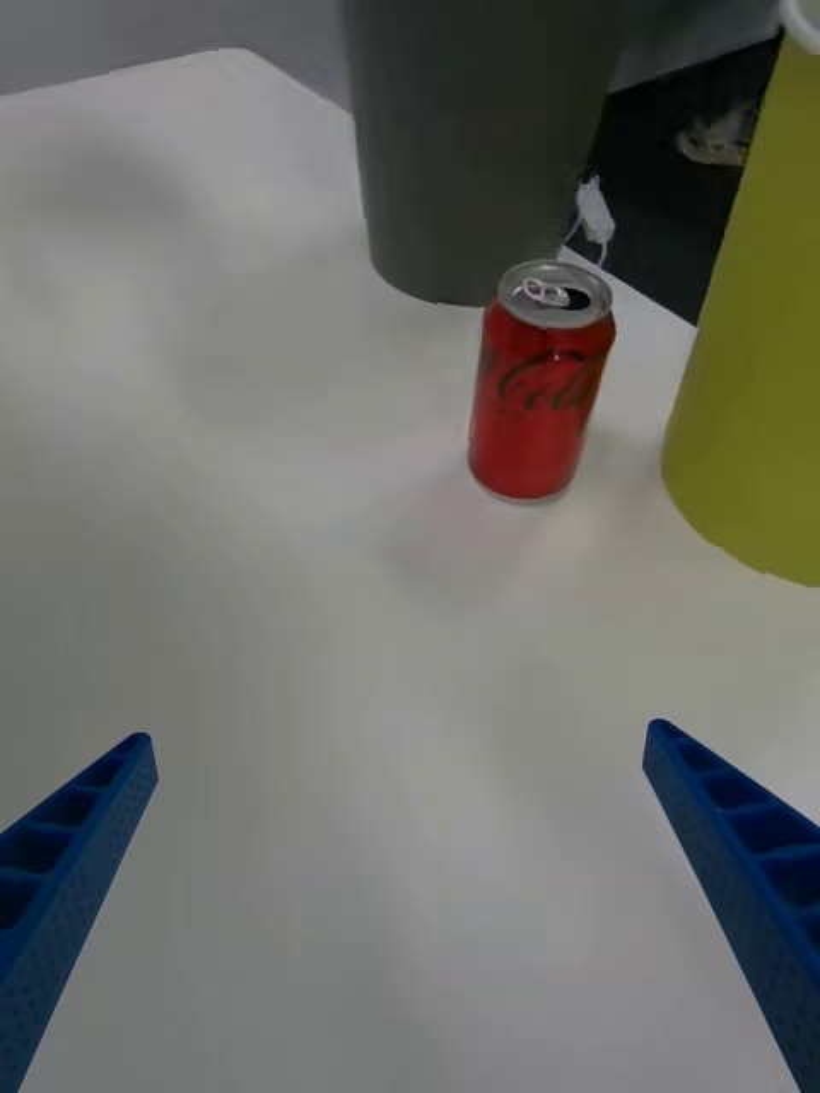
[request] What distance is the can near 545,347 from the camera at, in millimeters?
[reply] 309 millimeters
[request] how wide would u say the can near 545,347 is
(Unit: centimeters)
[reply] 6 centimeters
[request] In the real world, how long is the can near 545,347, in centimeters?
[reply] 13 centimeters
